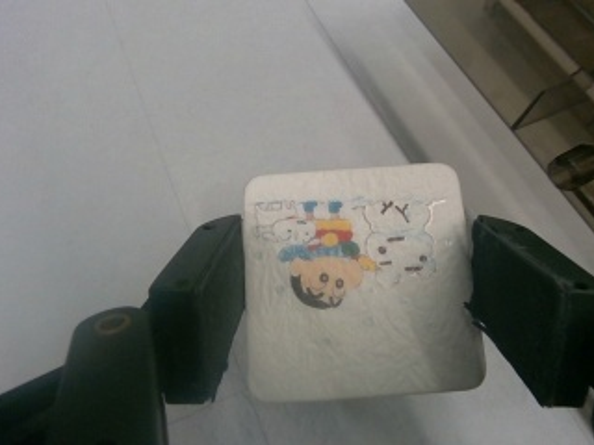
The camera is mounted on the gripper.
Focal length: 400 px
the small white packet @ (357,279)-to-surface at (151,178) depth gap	2.9 in
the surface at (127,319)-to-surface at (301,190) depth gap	1.0 in
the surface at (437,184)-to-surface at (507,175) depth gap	2.8 in
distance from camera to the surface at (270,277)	3.5 in
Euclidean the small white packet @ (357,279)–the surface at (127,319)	1.8 in
